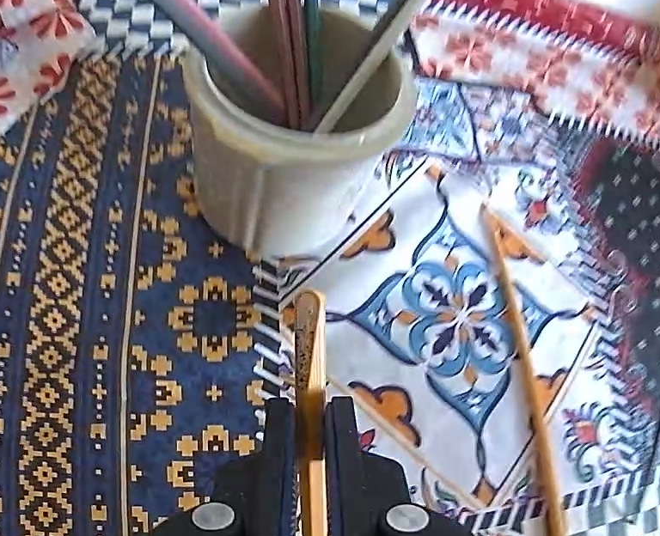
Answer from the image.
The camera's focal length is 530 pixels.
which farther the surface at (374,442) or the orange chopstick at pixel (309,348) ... surface at (374,442)
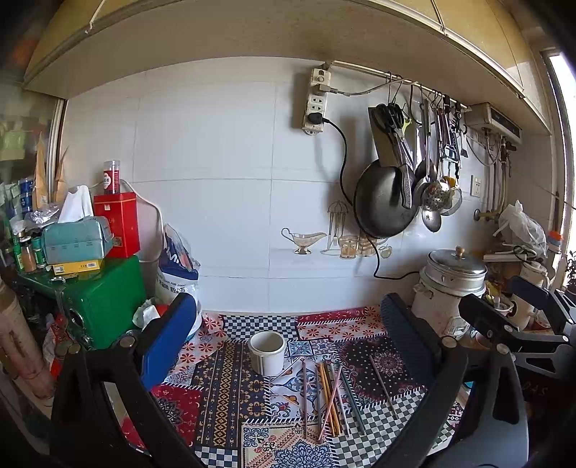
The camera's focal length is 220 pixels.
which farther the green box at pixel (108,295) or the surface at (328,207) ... surface at (328,207)
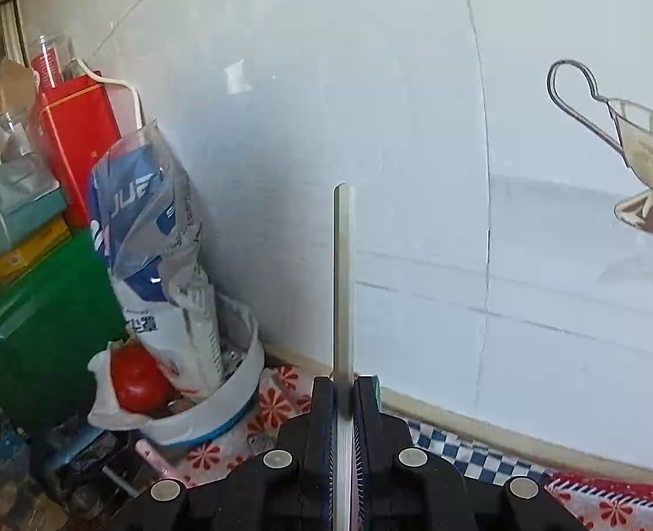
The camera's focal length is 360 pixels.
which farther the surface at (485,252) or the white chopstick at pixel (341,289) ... surface at (485,252)
